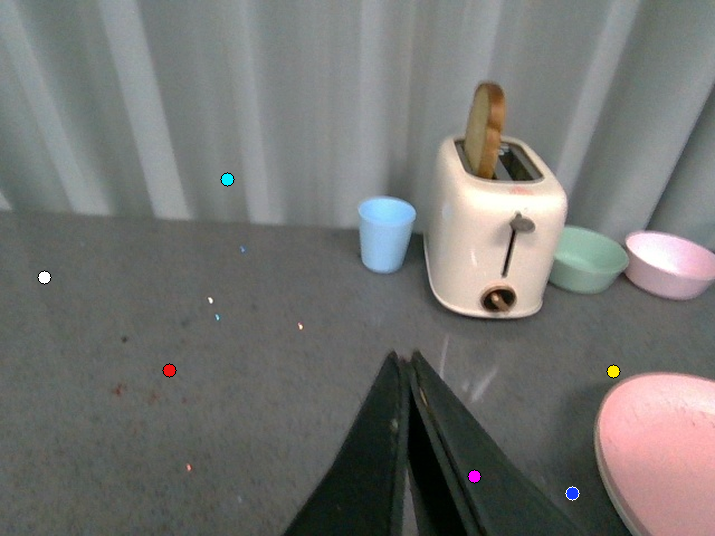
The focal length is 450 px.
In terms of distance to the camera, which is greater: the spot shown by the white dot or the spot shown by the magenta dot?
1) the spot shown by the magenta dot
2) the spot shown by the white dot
2)
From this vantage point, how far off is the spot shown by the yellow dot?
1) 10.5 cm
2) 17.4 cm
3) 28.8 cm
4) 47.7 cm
4)
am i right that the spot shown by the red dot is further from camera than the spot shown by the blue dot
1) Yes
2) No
1)
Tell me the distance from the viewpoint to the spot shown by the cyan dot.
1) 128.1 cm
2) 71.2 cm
2)
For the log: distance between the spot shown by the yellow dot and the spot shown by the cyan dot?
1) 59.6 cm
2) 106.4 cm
1)
